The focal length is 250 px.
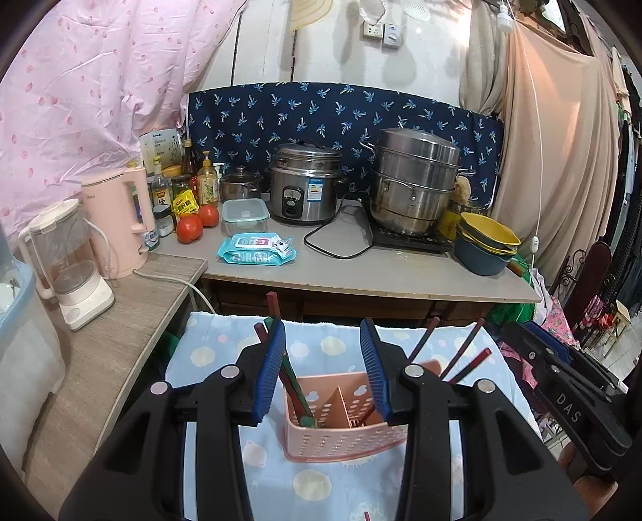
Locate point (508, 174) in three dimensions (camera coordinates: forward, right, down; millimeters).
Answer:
(819, 831, -379)

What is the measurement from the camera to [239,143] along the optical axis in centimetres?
97.3

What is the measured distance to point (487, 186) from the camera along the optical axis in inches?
34.69

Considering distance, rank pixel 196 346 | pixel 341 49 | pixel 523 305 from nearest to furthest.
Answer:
pixel 196 346 → pixel 523 305 → pixel 341 49

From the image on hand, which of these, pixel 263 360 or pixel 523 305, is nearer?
pixel 263 360

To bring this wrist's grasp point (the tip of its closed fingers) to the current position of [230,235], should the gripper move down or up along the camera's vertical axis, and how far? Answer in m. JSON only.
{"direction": "up", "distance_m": 0.108}

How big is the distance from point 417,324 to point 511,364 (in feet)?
1.564

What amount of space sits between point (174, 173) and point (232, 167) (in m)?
0.305

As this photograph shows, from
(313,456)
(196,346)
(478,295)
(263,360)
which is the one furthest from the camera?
(478,295)

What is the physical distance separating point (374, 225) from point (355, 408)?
2.034 feet

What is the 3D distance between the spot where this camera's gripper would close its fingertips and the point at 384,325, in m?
0.719

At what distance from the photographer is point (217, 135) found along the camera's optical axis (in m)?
0.947

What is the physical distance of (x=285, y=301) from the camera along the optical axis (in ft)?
2.319

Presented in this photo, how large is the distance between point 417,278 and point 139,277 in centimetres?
71.9

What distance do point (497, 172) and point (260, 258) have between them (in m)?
1.060

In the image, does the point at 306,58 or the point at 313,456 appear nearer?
the point at 313,456

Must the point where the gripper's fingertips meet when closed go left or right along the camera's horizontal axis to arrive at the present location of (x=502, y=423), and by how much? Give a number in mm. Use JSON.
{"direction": "right", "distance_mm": 57}

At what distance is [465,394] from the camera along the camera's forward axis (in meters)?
0.067

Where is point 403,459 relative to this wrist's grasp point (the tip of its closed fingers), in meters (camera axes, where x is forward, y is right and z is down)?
(0.129, 0.121, 0.258)

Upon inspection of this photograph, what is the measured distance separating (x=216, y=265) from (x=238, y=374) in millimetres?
575

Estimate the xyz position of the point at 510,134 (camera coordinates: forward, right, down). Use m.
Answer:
(0.736, 0.825, -0.552)

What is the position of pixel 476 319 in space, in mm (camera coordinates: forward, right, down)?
(800, 599, 231)

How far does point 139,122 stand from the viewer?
62.1cm

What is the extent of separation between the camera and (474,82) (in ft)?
2.505

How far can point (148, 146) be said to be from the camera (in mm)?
710

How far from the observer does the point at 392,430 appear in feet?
0.720
